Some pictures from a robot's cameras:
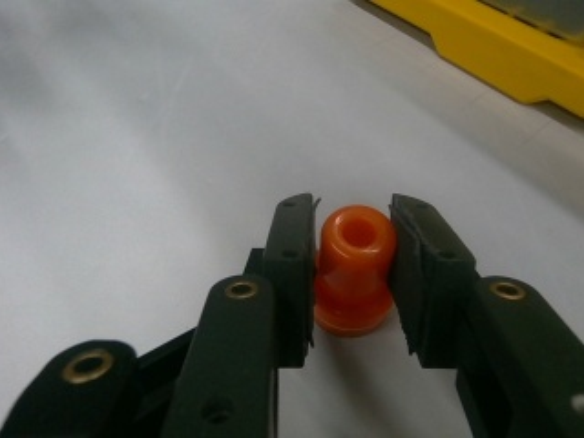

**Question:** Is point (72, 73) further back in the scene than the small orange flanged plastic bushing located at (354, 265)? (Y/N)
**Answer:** Y

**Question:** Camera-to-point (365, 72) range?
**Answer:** Roughly 7.3 in

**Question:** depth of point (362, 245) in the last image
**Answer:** Roughly 3.6 in

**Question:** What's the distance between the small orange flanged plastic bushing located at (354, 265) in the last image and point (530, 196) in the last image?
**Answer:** Roughly 3.6 in

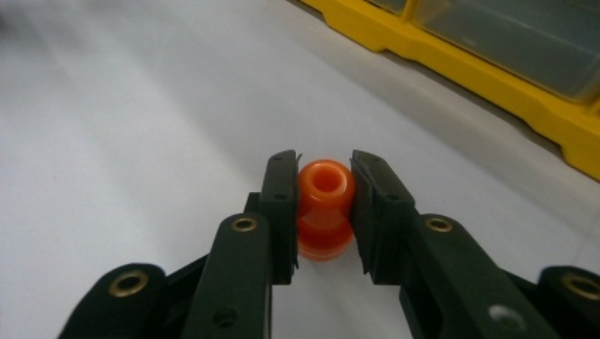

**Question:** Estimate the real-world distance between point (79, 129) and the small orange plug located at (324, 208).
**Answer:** Roughly 6.1 in

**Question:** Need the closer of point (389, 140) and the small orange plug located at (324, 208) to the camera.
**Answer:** The small orange plug located at (324, 208)

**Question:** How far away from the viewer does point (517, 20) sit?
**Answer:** Roughly 6.4 in

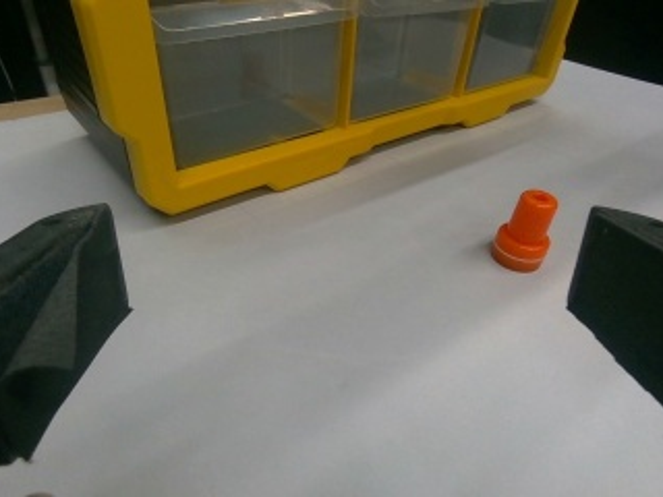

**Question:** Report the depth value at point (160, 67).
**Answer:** Roughly 7.8 in

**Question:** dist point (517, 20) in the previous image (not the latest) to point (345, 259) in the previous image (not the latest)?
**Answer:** Roughly 6.2 in

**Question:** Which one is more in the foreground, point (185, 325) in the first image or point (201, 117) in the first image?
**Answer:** Point (185, 325) in the first image

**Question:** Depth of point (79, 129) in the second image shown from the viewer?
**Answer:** Roughly 6.7 in

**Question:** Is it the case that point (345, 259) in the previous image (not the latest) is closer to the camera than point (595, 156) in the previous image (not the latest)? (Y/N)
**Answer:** Y

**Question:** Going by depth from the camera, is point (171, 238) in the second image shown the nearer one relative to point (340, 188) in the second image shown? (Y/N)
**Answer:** N

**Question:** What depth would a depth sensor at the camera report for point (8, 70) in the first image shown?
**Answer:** Roughly 7.4 in

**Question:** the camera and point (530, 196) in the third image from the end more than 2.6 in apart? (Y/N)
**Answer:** Y

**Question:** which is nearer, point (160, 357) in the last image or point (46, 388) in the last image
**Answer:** Point (46, 388) in the last image

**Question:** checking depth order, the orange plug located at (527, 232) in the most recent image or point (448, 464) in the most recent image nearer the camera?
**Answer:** Point (448, 464) in the most recent image

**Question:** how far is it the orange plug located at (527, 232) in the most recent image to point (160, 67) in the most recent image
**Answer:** Roughly 7.4 in

